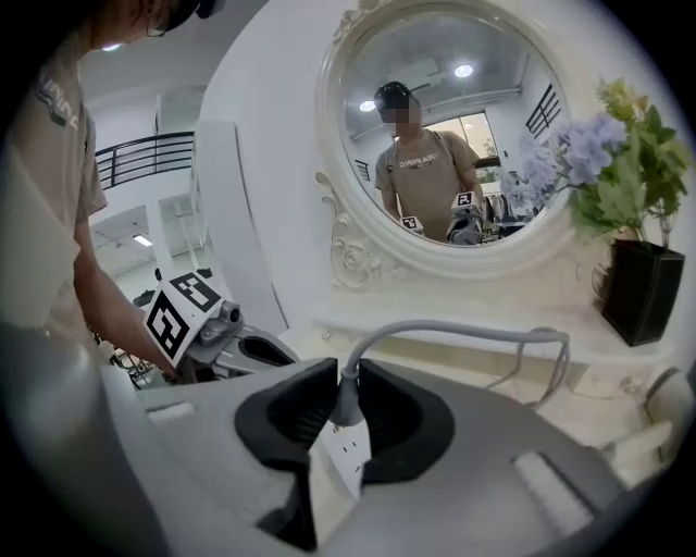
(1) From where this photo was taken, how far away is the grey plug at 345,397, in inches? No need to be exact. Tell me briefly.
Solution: In camera coordinates, the grey plug at 345,397 has a depth of 4 in.
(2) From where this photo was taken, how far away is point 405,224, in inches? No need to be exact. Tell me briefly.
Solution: In camera coordinates, point 405,224 has a depth of 13 in.
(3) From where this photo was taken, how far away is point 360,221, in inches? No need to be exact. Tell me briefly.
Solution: In camera coordinates, point 360,221 has a depth of 14 in.
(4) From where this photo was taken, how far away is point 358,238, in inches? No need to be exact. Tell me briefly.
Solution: In camera coordinates, point 358,238 has a depth of 15 in.
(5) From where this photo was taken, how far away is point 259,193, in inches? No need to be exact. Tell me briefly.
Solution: In camera coordinates, point 259,193 has a depth of 29 in.
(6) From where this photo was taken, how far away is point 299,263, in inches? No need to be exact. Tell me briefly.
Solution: In camera coordinates, point 299,263 has a depth of 27 in.
